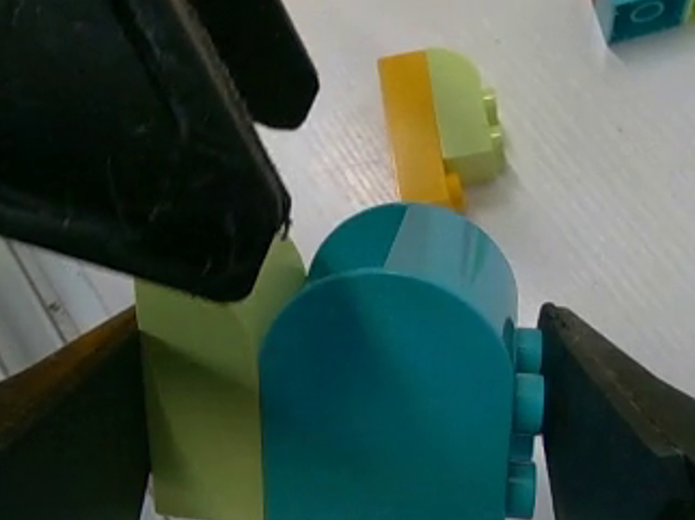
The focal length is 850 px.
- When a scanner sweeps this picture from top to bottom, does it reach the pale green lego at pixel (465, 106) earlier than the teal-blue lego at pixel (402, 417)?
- yes
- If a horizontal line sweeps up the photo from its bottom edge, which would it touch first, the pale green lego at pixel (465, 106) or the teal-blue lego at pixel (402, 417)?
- the teal-blue lego
